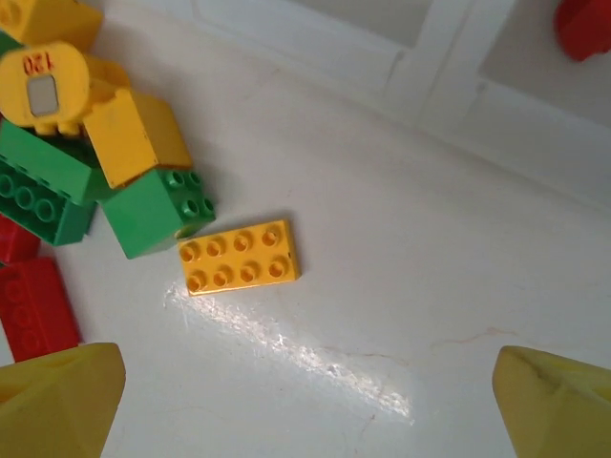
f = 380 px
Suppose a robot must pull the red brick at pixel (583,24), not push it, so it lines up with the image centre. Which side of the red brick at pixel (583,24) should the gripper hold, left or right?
left

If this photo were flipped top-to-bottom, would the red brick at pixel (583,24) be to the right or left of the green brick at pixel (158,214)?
right

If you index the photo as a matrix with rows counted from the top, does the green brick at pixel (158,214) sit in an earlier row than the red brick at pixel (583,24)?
no

